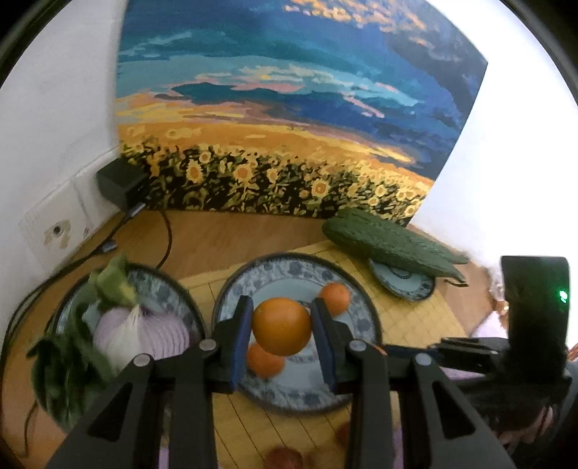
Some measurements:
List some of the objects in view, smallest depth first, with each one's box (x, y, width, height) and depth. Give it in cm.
purple onion: [93, 306, 97, 63]; 13.6 cm
blue patterned plate: [212, 253, 169, 160]; 17.2 cm
black power adapter: [96, 158, 53, 54]; 19.3 cm
green cucumber: [322, 209, 143, 74]; 26.0 cm
green cucumber: [336, 208, 133, 56]; 28.8 cm
blue patterned plate: [369, 259, 66, 43]; 28.9 cm

